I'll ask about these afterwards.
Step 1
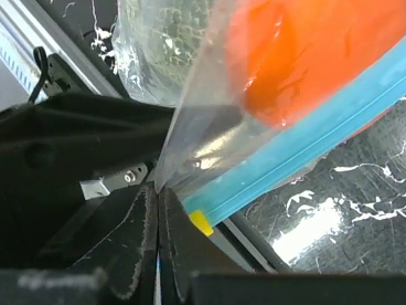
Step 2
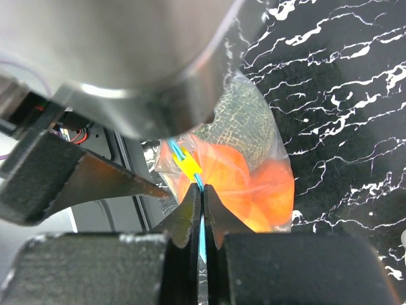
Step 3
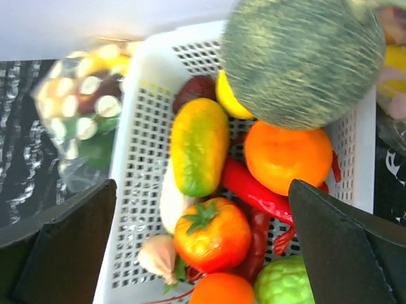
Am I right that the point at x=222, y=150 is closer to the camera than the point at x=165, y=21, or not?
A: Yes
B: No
A: Yes

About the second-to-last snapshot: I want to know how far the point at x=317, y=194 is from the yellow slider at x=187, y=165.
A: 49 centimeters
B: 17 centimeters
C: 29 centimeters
C: 29 centimeters

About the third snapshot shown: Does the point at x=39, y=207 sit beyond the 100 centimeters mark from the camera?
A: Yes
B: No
B: No

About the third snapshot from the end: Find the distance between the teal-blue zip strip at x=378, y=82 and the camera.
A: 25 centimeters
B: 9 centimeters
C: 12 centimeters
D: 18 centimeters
C: 12 centimeters

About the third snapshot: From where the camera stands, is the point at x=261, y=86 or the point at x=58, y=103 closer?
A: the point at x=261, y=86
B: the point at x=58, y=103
A: the point at x=261, y=86

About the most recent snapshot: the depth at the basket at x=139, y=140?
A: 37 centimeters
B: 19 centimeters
A: 37 centimeters

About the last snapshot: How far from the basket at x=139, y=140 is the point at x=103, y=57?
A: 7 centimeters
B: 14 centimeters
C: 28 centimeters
B: 14 centimeters

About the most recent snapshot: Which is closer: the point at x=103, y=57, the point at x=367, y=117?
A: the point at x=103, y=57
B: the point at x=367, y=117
B: the point at x=367, y=117

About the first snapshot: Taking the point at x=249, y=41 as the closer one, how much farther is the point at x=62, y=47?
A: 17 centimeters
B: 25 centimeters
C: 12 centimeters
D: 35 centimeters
D: 35 centimeters

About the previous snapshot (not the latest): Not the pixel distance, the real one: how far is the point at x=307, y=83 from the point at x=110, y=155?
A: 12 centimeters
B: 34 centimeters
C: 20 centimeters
B: 34 centimeters

